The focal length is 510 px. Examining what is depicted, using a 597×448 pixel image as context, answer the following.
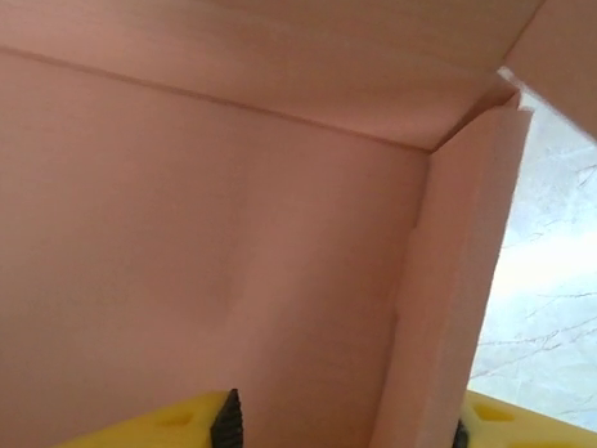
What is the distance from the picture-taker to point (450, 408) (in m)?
0.07

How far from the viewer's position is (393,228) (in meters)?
0.13

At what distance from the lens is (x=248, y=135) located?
0.13m

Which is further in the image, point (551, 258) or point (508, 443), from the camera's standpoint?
point (551, 258)

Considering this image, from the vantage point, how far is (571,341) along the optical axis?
19.6cm

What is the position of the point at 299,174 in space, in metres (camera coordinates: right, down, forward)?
(0.000, -0.013, 0.128)

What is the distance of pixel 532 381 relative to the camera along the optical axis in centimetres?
21.1

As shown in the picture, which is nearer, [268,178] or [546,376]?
[268,178]

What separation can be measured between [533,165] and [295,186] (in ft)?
0.31

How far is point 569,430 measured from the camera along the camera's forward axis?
0.07m

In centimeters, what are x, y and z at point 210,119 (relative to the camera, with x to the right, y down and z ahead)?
(-2.2, -2.7, 13.0)

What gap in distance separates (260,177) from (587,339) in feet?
0.50

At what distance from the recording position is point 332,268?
0.416 ft

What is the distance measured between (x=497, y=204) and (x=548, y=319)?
0.498 feet

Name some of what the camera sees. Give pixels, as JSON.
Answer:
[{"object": "paper box", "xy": [151, 238]}]

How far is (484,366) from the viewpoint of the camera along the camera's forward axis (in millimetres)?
217
